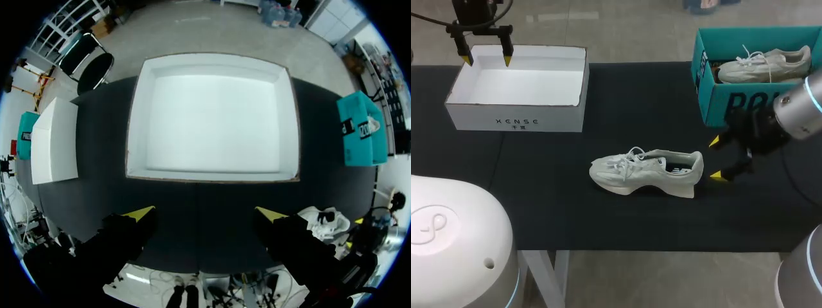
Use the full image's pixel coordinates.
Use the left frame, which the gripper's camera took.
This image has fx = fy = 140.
Input: Report the depth value at the shoebox near (x=212, y=115). [inches] Round it.
Output: 14 in
Input: How far does pixel (x=194, y=214) lie from the point of view of this shot? [inches] Round it.
Output: 14 in
Input: If you measured straight from pixel (x=295, y=200) to the shoebox near (x=212, y=115) with a ruler, what would you get? [inches] Round it.
Output: 14 in
Input: Is pixel (x=198, y=155) more distant from the camera than 6.6 in?
Output: Yes
Input: At what distance from the camera does pixel (x=295, y=200) appear? [inches] Round it.
Output: 13 in
Input: Need to know if pixel (x=291, y=105) is further from the camera than pixel (x=231, y=272).
Output: No
Input: Based on this photo, what's the distance between pixel (x=109, y=203) and pixel (x=231, y=272)? [inches] Round it.
Output: 19 in
Input: Please verify whether the lens is less than 6 in from pixel (x=109, y=203).
Output: No
